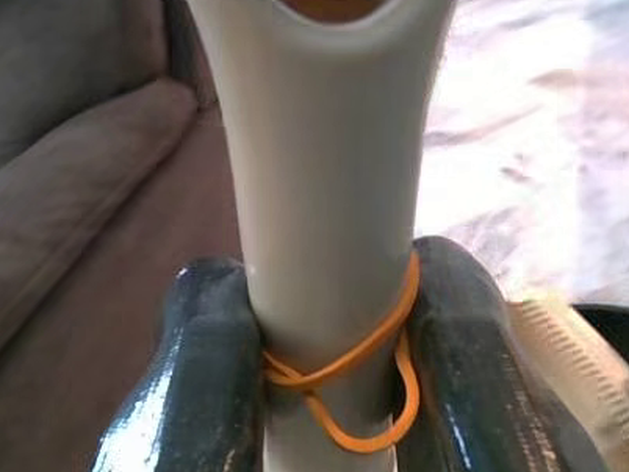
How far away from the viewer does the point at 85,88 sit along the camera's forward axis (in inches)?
35.19

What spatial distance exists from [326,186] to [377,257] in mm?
12

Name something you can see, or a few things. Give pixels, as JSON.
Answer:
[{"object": "orange rubber band", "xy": [341, 377]}]

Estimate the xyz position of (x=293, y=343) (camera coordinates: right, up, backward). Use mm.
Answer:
(-3, -13, -75)

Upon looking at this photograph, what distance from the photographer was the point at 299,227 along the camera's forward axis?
0.07 m

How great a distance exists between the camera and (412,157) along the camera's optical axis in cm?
7.6

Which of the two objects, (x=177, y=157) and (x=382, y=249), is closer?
(x=382, y=249)

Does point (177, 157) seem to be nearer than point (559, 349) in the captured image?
No

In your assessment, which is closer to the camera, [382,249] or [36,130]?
[382,249]

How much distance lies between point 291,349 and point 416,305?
0.02m

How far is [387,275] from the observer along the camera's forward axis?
76 mm

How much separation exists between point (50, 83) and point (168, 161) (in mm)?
200

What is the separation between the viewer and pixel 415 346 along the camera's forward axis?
71mm

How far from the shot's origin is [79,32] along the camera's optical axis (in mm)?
869

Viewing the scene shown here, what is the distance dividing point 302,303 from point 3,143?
3.291 feet

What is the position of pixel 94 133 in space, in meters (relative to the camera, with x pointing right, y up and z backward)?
(-0.298, 0.139, -0.847)

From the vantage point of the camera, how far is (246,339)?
6.9 centimetres

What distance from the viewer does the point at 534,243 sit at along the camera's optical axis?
1317 mm
